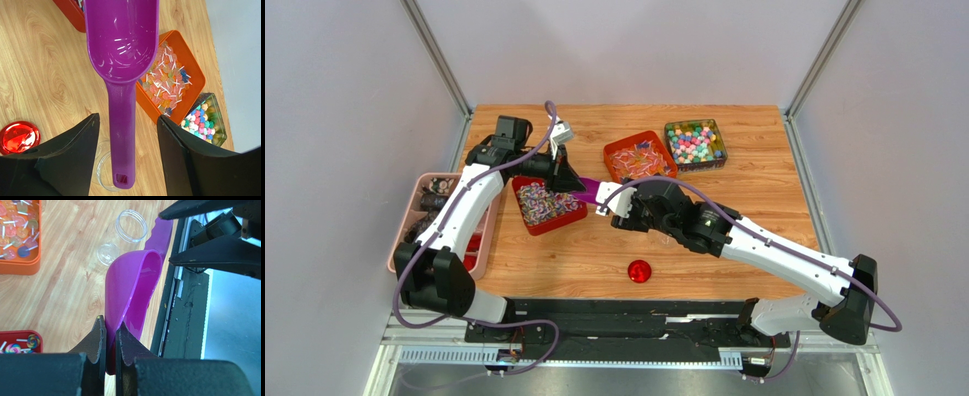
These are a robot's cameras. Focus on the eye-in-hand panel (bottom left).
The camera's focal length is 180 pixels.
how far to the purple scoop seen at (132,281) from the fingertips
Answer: About 4.4 cm straight-line.
